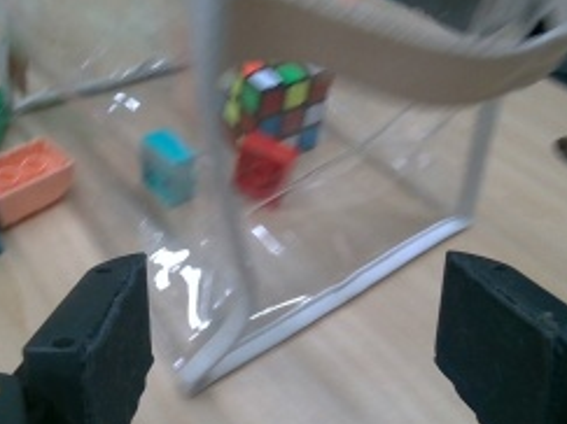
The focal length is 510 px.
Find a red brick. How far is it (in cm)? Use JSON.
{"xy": [264, 161], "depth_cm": 28.9}
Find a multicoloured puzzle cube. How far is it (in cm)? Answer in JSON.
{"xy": [278, 101], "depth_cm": 29.8}
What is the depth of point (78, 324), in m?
0.073
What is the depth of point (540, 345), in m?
0.070
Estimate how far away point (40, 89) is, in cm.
36.6
